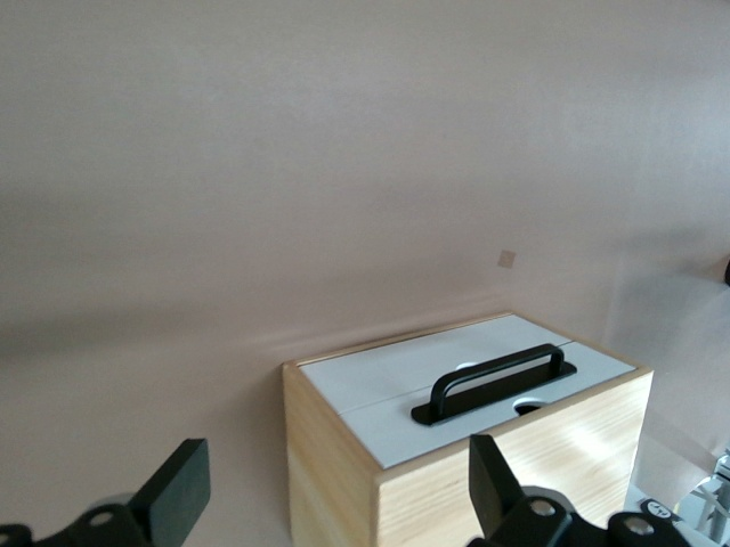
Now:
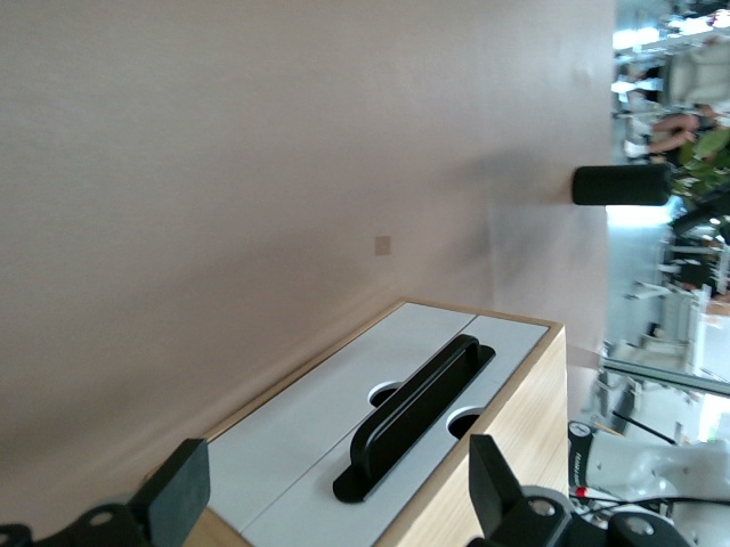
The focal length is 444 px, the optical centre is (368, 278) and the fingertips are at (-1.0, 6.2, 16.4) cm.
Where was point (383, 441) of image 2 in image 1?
[458, 397]
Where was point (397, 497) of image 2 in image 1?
[457, 433]
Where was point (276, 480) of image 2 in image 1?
[371, 394]
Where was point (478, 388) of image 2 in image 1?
[551, 389]
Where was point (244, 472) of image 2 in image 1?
[351, 383]
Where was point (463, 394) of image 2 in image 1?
[536, 389]
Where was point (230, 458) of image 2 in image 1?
[343, 372]
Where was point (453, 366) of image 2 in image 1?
[535, 368]
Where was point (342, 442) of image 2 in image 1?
[427, 388]
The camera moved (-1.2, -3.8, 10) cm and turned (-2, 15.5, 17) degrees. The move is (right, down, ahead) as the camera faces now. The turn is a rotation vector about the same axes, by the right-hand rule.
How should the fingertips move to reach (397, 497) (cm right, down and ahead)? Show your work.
In image 1: (457, 433)
Lens distortion: small
Corrected for the turn = (457, 433) rotated by (2, -15.5, -17) degrees = (375, 398)
Disparity in y = 398 - 497 = -99 px
Pixels from centre = 398 - 278 = 120 px
Depth = (focal length × move down - pixels from centre × move ahead) / disparity = (444 × (-3.8) - 120 × 10) / (-99) = (-1687.2 - 1200) / (-99) = -2887.2 / (-99) = 29.2 cm
Right of the camera = (x - centre x) × depth / focal length = (397 - 368) × 29.2 / 444 = 1.9 cm
Down from the camera = (y - centre y) × depth / focal length = (497 - 278) × 29.2 / 444 = 14.4 cm
Offset = (right, down, depth) - fingertips = (1.9, 14.4, 29.2) - (-1.0, 6.2, 16.4) = (2.9, 8.2, 12.8) cm
Between the fingers? no
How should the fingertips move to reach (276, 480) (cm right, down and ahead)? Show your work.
In image 1: (371, 394)
Lens distortion: small
Corrected for the turn = (371, 394) rotated by (2, -15.5, -17) degrees = (283, 392)
Disparity in y = 392 - 480 = -88 px
Pixels from centre = 392 - 278 = 114 px
Depth = (focal length × move down - pixels from centre × move ahead) / disparity = (444 × (-3.8) - 114 × 10) / (-88) = (-1687.2 - 1140) / (-88) = -2827.2 / (-88) = 32.1 cm
Right of the camera ≈ -6.7 cm
Down from the camera ≈ 14.8 cm
Offset = (right, down, depth) - fingertips = (-6.7, 14.8, 32.1) - (-1.0, 6.2, 16.4) = (-5.7, 8.6, 15.7) cm
Between the fingers? no
